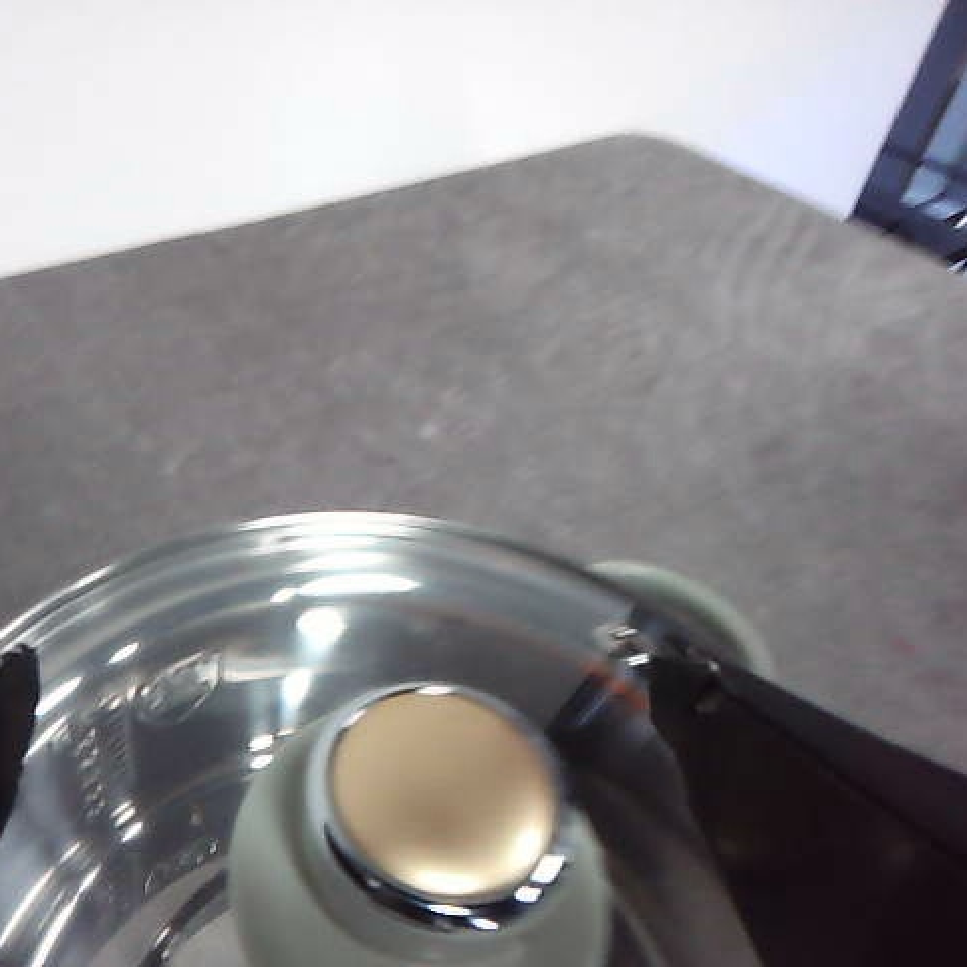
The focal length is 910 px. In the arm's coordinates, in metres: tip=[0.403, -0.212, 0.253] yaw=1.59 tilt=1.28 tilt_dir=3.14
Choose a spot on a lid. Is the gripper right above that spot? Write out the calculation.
Lid: at (188, 655)
Where the gripper would land: (332, 809)
Offset right in the image ≈ -0.039 m
Offset up in the image ≈ 0.094 m
Image right, in the arm's axes = (cos(yaw), sin(yaw)) = (cos(1.59), sin(1.59)) = (-0.019, 1.000)
Image up, in the arm's axes = (-sin(yaw), cos(yaw)) = (-1.000, -0.019)
Move = offset right × image right + offset up × image up = -0.039 × (-0.019, 1.000) + 0.094 × (-1.000, -0.019) = (-0.093, -0.041) m
Goal = tip + move = (0.403, -0.212) + (-0.093, -0.041) = (0.310, -0.253) m
Length of the move = √((-0.093)² + (-0.041)²) = 0.102 m
Lined up (within 0.02 m)? 0.102 ≥ 0.02, so no
